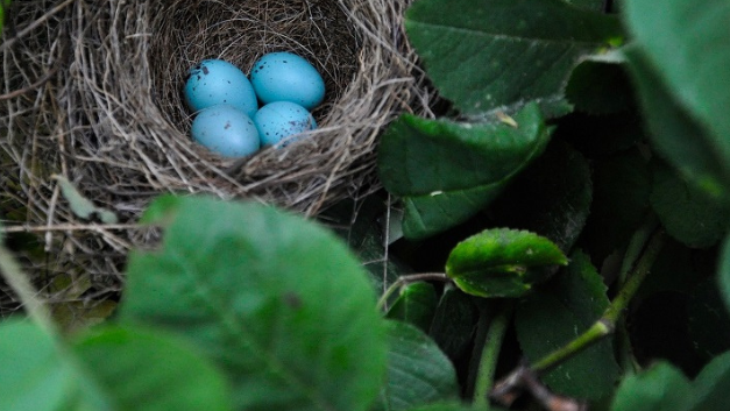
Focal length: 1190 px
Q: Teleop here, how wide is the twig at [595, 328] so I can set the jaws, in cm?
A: 0.5
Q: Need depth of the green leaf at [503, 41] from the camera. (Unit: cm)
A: 34.1
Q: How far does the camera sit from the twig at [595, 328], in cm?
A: 33.4
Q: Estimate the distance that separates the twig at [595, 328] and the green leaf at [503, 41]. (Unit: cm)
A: 8.5
